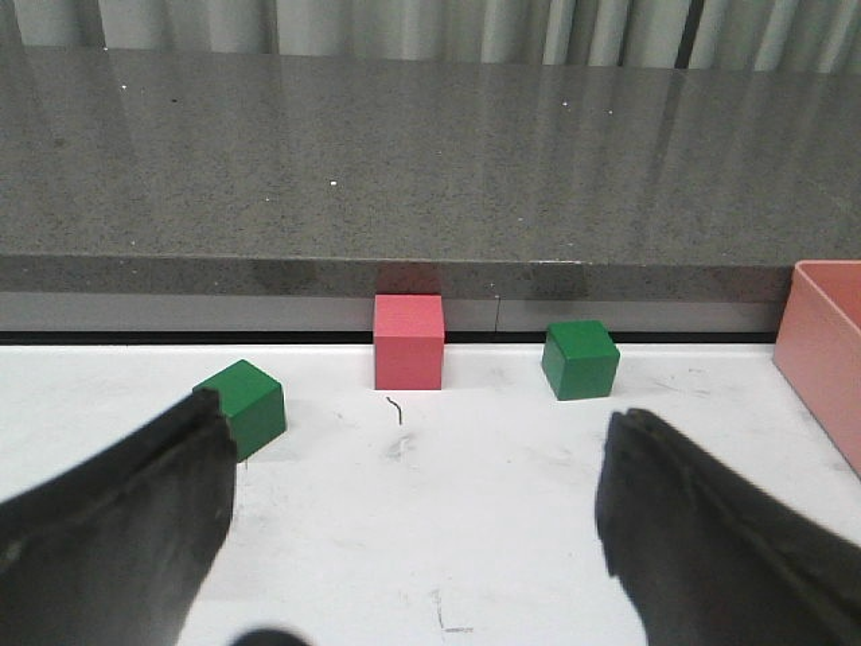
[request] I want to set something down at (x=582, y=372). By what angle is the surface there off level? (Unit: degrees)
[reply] 89
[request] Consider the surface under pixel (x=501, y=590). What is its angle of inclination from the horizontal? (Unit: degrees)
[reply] 0
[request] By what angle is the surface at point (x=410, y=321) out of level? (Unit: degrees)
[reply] 1
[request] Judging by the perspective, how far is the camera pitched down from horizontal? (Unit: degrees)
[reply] 37
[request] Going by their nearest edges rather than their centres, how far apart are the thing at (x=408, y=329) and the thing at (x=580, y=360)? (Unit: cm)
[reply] 9
